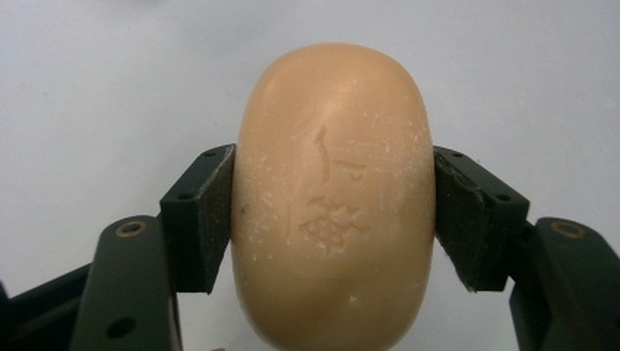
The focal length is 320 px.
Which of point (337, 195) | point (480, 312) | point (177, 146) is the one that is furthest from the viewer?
point (177, 146)

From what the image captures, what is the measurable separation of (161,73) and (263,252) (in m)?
0.15

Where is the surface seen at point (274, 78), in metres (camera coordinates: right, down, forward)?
(-0.010, -0.027, 0.087)

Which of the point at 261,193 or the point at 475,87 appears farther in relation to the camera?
the point at 475,87

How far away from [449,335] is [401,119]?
124 millimetres

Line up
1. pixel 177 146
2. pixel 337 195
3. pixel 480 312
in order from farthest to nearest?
pixel 177 146, pixel 480 312, pixel 337 195

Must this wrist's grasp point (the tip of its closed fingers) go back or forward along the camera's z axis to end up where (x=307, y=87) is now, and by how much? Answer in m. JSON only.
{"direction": "back", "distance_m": 0.025}

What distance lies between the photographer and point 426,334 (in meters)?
0.15

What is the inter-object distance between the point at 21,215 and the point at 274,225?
0.571 ft

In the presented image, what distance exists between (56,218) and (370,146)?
0.587 ft

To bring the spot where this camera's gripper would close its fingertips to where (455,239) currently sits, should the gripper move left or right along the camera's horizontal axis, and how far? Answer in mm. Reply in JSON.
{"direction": "right", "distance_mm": 34}

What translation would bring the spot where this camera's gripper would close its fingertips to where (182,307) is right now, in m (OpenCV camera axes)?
(-0.068, 0.070, 0.049)

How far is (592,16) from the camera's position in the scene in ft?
0.62

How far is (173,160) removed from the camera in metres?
0.17

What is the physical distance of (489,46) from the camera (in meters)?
0.19

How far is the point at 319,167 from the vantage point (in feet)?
0.25

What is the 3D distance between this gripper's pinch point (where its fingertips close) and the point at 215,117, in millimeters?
97

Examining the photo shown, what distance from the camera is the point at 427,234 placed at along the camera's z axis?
85 millimetres

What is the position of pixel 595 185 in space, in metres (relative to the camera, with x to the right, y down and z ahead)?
(0.152, 0.005, 0.167)

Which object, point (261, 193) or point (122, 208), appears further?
point (122, 208)

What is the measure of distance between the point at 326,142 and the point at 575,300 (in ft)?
0.18

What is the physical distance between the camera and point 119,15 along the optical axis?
0.20 m

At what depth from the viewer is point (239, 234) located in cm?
8.3

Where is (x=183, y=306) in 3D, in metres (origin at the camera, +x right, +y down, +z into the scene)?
(-0.063, 0.065, 0.157)

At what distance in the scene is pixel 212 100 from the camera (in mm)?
182

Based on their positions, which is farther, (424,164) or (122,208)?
(122,208)

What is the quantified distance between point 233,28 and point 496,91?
15.9 centimetres
